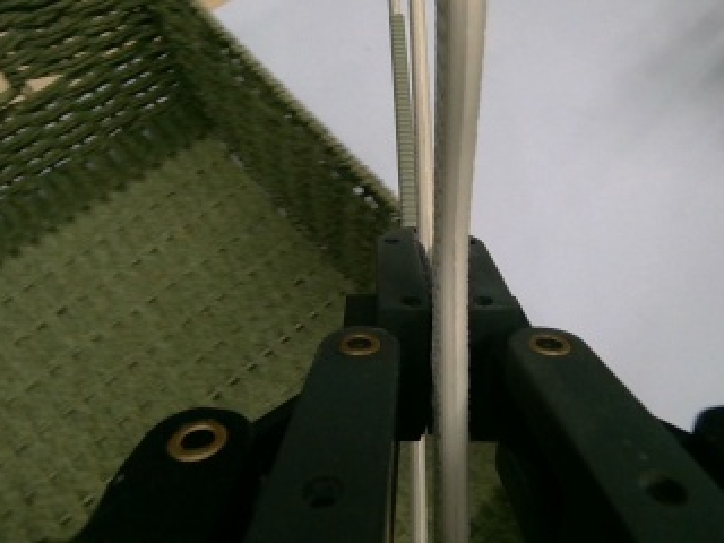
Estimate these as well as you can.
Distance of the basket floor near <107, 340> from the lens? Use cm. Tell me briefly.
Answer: From where the picture was taken, the basket floor near <107, 340> is about 29.3 cm away.
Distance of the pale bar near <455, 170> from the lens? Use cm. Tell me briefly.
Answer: From where the picture was taken, the pale bar near <455, 170> is about 6.7 cm away.
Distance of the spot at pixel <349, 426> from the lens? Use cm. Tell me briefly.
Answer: From where the picture was taken, the spot at pixel <349, 426> is about 6.1 cm away.
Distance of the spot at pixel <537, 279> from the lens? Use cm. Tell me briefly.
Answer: From where the picture was taken, the spot at pixel <537, 279> is about 33.0 cm away.
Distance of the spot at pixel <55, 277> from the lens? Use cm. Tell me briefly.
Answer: From where the picture was taken, the spot at pixel <55, 277> is about 30.6 cm away.
